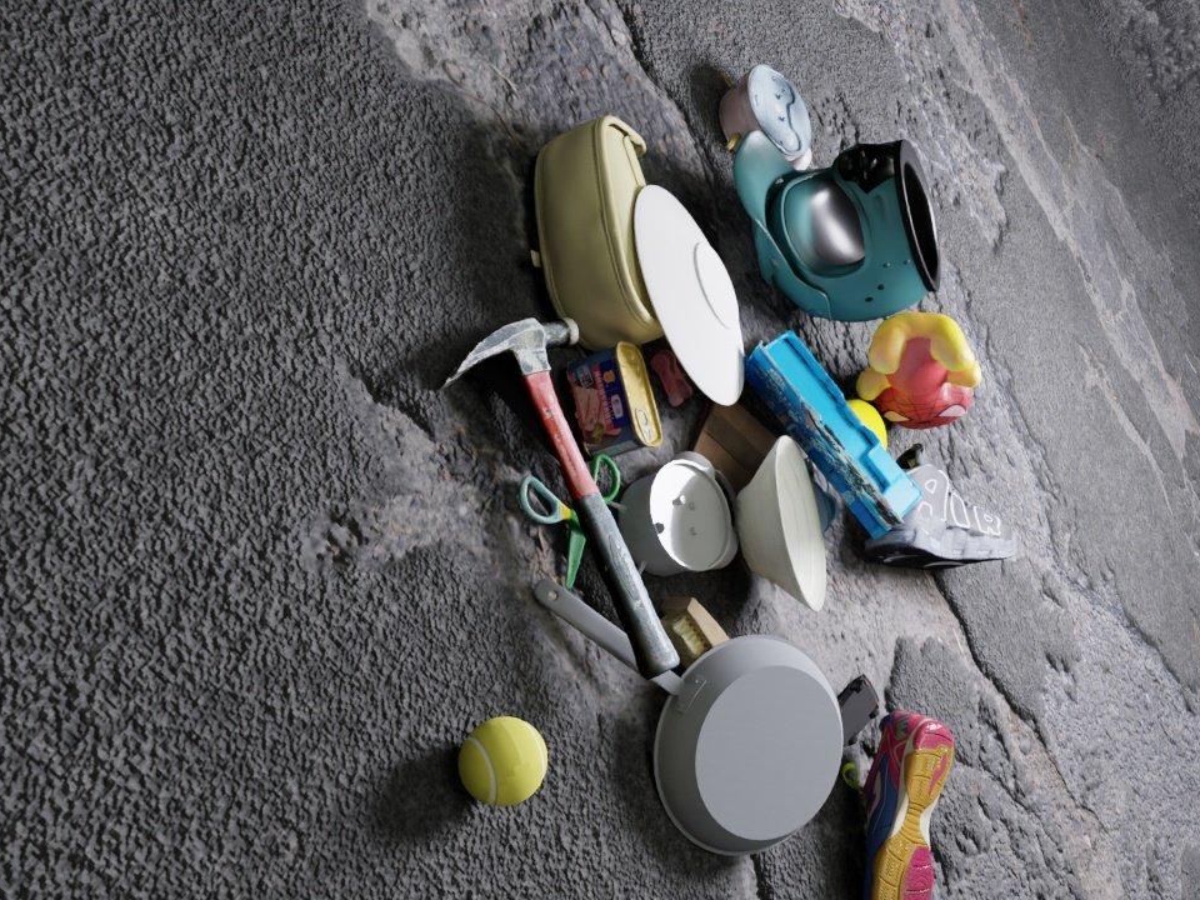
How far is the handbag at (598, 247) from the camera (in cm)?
111.6
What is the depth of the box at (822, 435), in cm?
124.6
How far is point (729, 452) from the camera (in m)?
1.19
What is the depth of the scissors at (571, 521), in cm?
100.6
